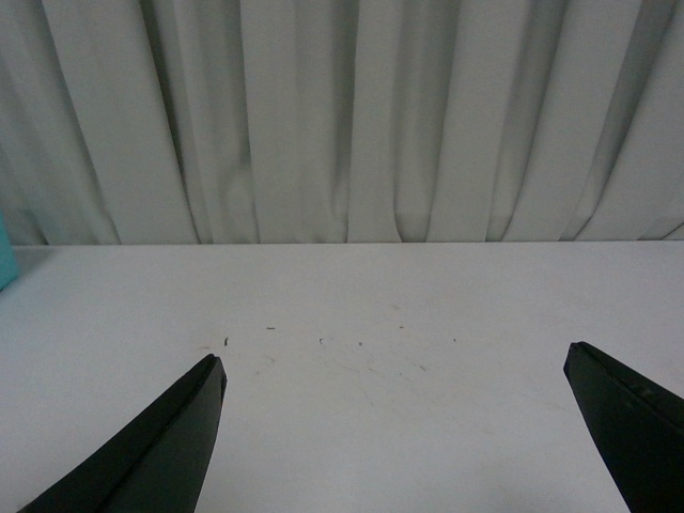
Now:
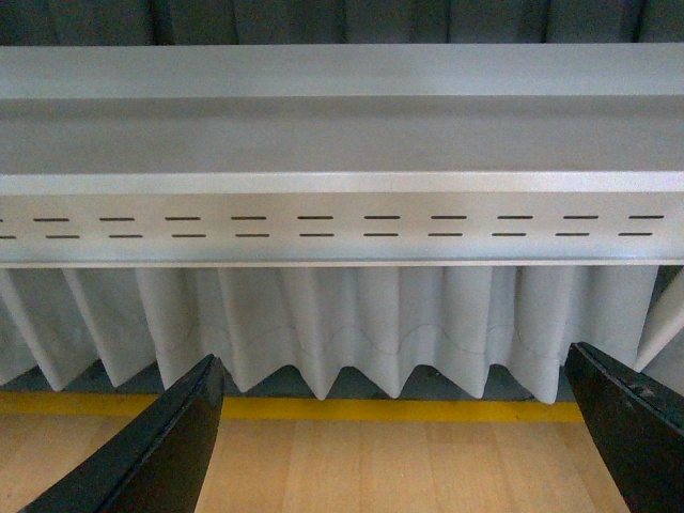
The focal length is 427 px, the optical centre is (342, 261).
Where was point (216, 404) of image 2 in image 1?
on the gripper
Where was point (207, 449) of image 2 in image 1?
on the gripper
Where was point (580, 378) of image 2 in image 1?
on the gripper
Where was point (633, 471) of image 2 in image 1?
on the gripper
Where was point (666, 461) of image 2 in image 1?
on the gripper
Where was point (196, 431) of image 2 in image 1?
on the gripper
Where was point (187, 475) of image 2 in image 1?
on the gripper
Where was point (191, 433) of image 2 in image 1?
on the gripper
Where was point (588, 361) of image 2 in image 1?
on the gripper
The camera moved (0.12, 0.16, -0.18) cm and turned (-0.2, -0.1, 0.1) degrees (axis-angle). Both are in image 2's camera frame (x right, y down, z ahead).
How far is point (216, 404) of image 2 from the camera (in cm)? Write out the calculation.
In image 1: it moves with the camera, so can't triangulate
Depth ~ 9.4 cm
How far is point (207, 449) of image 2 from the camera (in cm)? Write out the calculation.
In image 1: it moves with the camera, so can't triangulate
Depth ~ 9.0 cm
